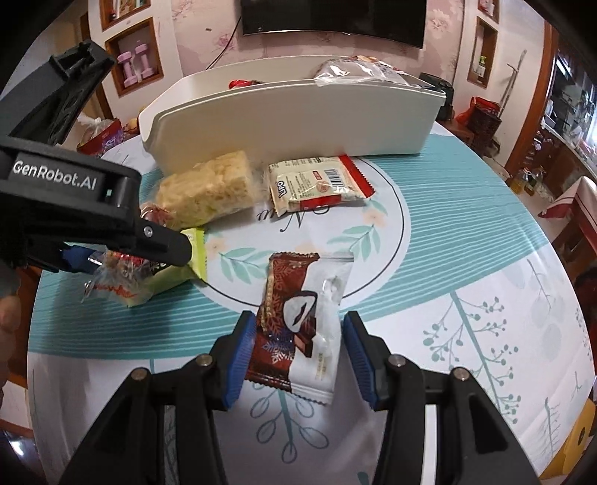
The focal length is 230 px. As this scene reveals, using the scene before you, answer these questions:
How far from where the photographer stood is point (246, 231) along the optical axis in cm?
16.8

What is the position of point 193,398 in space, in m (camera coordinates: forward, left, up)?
(0.057, 0.034, -0.045)

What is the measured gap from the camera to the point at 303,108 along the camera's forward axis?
15.8 cm

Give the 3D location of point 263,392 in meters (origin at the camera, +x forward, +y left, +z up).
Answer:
(0.106, 0.019, -0.073)

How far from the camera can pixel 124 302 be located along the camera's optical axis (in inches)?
4.86

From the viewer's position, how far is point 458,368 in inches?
2.54

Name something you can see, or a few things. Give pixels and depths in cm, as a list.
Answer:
- white bin [291,123]: 16.9 cm
- green packet [196,257]: 14.1 cm
- brown-and-white wafer packet [299,328]: 11.3 cm
- white-and-red Lipo packet [317,183]: 17.1 cm

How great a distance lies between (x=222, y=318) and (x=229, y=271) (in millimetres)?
33

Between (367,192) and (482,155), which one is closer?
(367,192)

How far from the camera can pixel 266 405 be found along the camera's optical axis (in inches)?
4.00

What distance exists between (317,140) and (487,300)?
0.198 metres

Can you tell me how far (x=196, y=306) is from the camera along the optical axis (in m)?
0.134

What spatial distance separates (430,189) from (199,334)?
233 millimetres

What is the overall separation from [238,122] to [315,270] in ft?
0.440

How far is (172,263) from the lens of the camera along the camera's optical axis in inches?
4.26

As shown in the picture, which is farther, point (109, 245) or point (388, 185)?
point (388, 185)

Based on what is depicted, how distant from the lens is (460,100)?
3.542 feet
